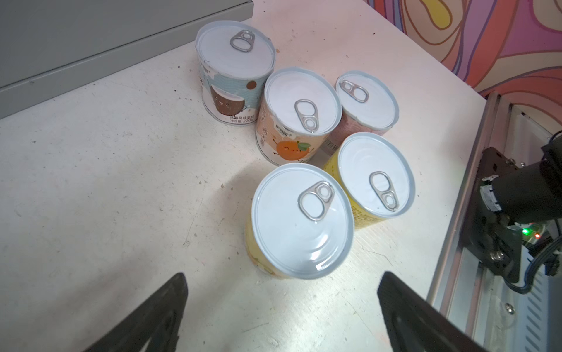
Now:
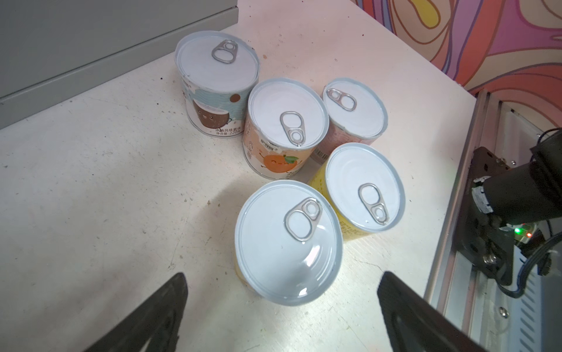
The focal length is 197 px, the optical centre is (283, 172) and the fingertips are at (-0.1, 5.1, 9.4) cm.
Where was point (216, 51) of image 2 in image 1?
[234, 40]
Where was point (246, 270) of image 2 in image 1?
[261, 244]
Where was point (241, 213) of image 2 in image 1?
[257, 191]
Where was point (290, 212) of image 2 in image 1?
[303, 193]
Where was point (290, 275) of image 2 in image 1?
[303, 251]
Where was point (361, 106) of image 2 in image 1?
[372, 98]
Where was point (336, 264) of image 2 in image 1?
[347, 244]
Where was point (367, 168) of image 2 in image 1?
[378, 157]
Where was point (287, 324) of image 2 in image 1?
[295, 305]
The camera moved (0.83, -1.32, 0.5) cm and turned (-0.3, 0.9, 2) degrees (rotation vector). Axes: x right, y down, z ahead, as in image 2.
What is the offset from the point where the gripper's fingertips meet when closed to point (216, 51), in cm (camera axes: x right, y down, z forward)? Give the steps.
In image 1: (234, 40)
Lens distortion: small
Without the rotation = (234, 40) rotated by (0.3, -0.9, -2) degrees = (226, 40)
Shift in y = 40 - 51 = -11 px
Pixels from centre = 40 - 172 = -132 px
Depth = (focal length × move down - pixels from centre × move ahead) / shift = (197 × (-1.32) - (-132) × 0.5) / (-11) = (-260.04 - (-66)) / (-11) = -194.04 / (-11) = 17.6 cm
Right of the camera ≈ -6.0 cm
Down from the camera ≈ -10.1 cm
From the fingertips = (right, down, depth) - fingertips = (-6.0, -10.1, 17.6) - (-0.1, 5.1, 9.4) = (-5.9, -15.2, 8.2) cm
Is that point where the fingertips would close? no
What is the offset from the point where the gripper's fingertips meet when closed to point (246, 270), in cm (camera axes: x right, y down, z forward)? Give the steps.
In image 1: (261, 244)
Lens distortion: small
Without the rotation = (261, 244) rotated by (0.3, -0.9, -2) degrees = (260, 244)
Shift in y = 244 - 270 = -26 px
Pixels from centre = 244 - 172 = 72 px
Depth = (focal length × move down - pixels from centre × move ahead) / shift = (197 × (-1.32) - 72 × 0.5) / (-26) = (-260.04 - 36) / (-26) = -296.04 / (-26) = 11.4 cm
Right of the camera ≈ -2.1 cm
Down from the camera ≈ 5.3 cm
From the fingertips = (right, down, depth) - fingertips = (-2.1, 5.3, 11.4) - (-0.1, 5.1, 9.4) = (-2.0, 0.2, 2.0) cm
Is that point where the fingertips would close? no
